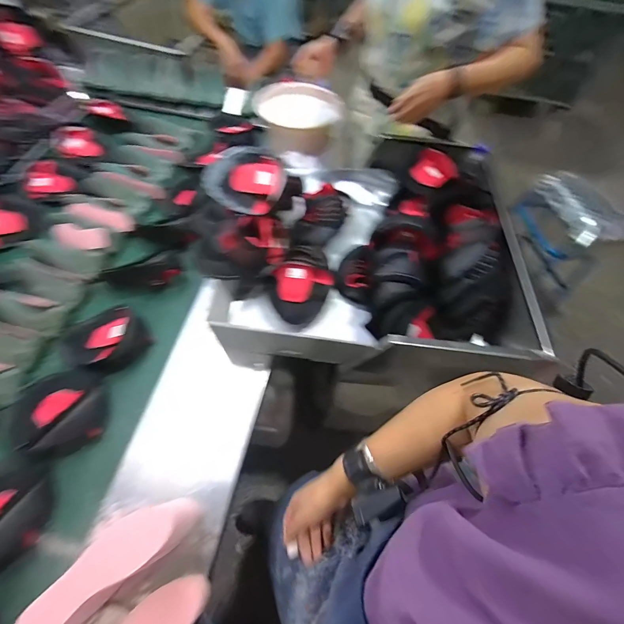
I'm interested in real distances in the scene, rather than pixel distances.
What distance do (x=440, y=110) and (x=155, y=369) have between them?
1.193 metres

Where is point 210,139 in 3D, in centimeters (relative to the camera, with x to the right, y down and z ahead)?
(-40.7, -68.9, 126.4)

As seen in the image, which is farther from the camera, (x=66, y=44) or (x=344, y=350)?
(x=66, y=44)

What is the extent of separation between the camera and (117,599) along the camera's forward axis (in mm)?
557

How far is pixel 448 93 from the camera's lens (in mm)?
805

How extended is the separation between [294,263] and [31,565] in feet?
2.595

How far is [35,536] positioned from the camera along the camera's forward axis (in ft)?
1.918

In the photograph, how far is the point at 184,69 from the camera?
137.2 centimetres

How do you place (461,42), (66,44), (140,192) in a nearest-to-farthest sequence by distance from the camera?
1. (461,42)
2. (140,192)
3. (66,44)

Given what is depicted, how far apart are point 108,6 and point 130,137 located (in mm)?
1544

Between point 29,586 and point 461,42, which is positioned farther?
point 461,42

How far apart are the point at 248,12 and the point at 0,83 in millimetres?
1090

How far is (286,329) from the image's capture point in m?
0.798

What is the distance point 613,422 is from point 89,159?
1.556 m

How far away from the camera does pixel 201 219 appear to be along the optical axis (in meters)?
0.822

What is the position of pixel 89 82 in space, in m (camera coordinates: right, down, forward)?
(-0.956, -0.986, 1.357)

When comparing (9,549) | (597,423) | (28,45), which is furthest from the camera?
(28,45)

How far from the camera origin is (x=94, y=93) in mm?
1324

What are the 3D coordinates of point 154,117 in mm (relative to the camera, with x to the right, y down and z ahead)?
(-625, -775, 1257)

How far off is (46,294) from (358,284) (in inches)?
32.54

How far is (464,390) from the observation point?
14.42 inches

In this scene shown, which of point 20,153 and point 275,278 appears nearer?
point 275,278

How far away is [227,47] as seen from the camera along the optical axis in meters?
1.541
